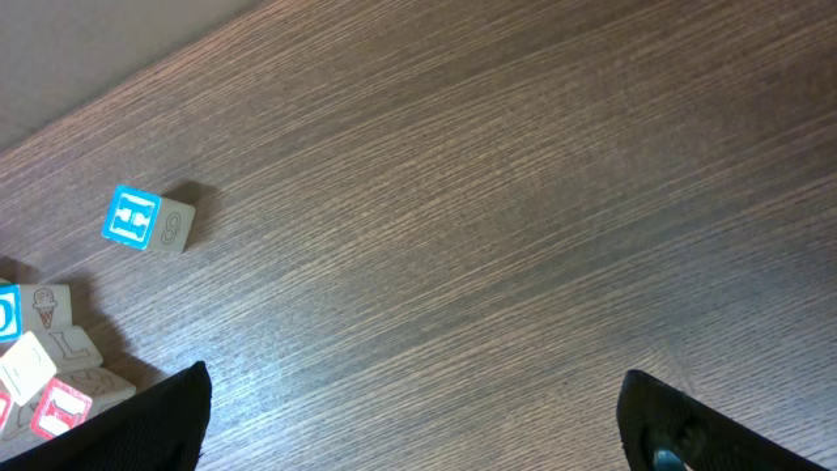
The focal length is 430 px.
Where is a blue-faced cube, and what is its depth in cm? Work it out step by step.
Location: (149, 220)
Opposite edges: (139, 249), (156, 196)
Apparent size = √((156 − 139)² + (249 − 196)²) = 56 px
True size ≈ 3.0 cm
Distance from the camera = focal length × true size / apparent size = 430 × 3.0 / 56 = 23.0 cm
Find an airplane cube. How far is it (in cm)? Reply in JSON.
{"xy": [83, 393], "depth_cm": 22.3}
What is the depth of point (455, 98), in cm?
24.1
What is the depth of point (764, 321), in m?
0.20
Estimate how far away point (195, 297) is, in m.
0.25
